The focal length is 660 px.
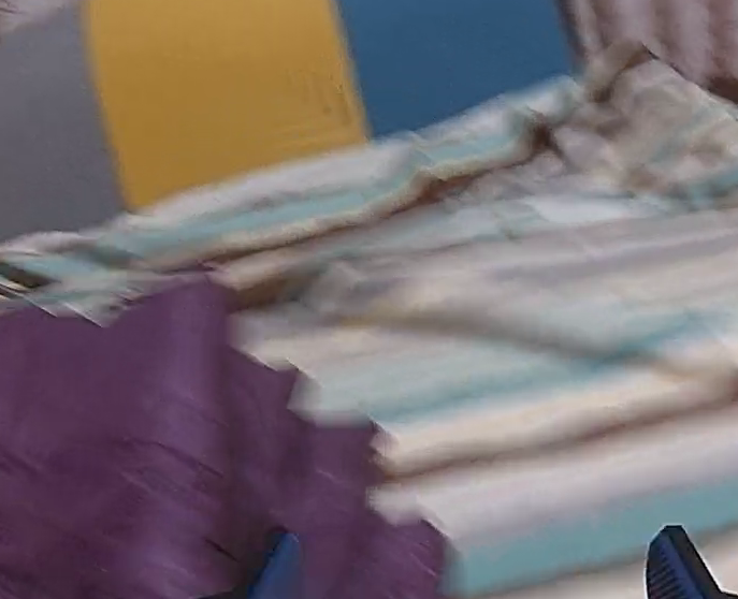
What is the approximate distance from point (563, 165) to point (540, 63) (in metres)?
0.287

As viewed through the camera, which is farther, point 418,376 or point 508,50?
point 508,50

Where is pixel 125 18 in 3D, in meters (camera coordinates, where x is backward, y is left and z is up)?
(-0.930, 0.395, 0.446)

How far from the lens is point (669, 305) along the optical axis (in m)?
0.352

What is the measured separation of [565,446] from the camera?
30.0 centimetres

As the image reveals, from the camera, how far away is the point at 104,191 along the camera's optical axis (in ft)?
3.144

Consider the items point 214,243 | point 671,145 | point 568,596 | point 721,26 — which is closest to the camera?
point 568,596

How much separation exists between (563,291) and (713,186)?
43.0cm

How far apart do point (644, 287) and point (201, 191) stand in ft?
2.446

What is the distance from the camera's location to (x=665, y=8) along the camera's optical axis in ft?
3.631

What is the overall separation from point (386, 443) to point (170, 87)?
2.625 feet

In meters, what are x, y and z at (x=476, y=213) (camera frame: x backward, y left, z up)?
(-0.693, -0.112, 0.093)

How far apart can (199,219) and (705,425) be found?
2.570 ft

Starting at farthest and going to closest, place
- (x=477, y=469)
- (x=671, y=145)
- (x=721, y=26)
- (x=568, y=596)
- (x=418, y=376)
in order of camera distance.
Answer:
(x=721, y=26)
(x=671, y=145)
(x=418, y=376)
(x=477, y=469)
(x=568, y=596)

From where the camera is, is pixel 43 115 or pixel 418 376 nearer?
pixel 418 376

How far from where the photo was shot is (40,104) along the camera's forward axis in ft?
3.036

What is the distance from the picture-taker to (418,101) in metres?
1.013

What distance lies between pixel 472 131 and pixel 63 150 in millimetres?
633

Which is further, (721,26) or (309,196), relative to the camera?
(721,26)

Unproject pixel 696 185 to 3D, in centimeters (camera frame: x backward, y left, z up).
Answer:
(-69.4, -37.4, 14.2)

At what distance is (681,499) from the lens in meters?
0.250

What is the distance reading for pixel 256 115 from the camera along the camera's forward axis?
97.4cm

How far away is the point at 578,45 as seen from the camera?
1.095 m
